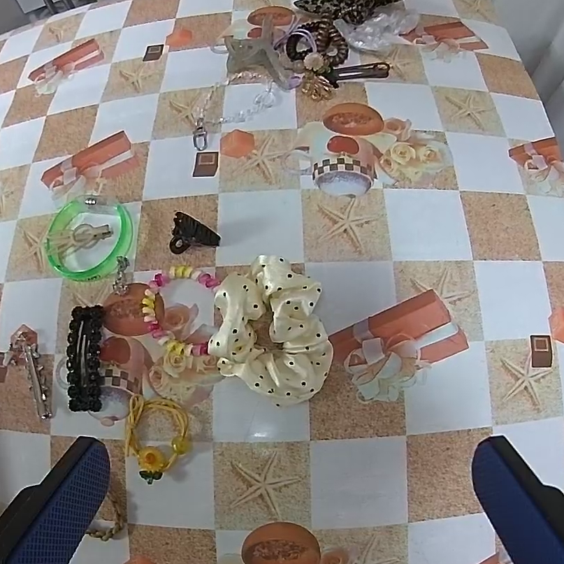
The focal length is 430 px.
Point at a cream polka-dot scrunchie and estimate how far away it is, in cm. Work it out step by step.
Pixel: (291, 373)
Opposite edges: (214, 295), (331, 359)
Span in pixels = √((331 − 214)² + (359 − 295)²) = 133 px
Real span ≈ 9.0 cm
Depth = focal length × real span / span in pixels = 430 × 9.0 / 133 = 29.1 cm
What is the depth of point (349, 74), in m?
0.366
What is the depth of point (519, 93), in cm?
36.3
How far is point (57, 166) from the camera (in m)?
0.354
